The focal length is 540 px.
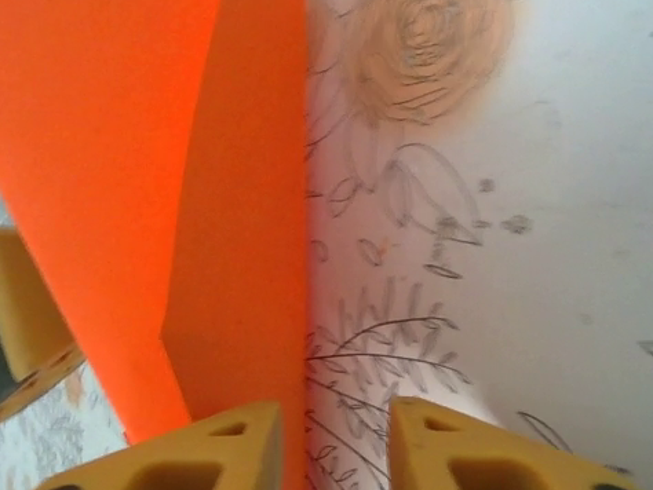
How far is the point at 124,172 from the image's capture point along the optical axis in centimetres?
10.2

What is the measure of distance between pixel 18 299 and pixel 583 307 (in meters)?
0.12

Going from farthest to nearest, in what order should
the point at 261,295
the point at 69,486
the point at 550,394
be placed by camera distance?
the point at 261,295 → the point at 550,394 → the point at 69,486

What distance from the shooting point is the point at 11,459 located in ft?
1.11

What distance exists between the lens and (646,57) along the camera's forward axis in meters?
0.08

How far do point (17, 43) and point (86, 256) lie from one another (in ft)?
0.14

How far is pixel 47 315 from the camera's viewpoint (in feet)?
0.42

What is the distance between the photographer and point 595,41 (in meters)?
0.08

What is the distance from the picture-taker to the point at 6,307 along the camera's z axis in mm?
122

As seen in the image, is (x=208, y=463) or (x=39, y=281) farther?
(x=39, y=281)

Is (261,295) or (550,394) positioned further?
(261,295)

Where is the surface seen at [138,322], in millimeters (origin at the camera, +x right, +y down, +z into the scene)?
(-36, 15, 104)

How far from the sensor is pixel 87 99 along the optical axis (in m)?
0.10

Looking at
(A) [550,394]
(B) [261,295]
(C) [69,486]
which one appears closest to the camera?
(C) [69,486]

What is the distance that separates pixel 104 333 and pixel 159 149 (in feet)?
0.12

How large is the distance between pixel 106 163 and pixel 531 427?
0.297 ft

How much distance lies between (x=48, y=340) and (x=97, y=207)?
4.3 centimetres

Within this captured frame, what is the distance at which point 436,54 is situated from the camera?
10.4 centimetres

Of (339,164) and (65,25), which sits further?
(339,164)

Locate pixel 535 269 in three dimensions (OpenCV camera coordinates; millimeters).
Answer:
(36, 4, 92)

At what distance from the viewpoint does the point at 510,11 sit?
9.3 centimetres

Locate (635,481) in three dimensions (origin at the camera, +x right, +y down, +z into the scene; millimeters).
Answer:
(47, 36, 82)

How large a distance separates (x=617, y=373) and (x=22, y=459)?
0.34 metres
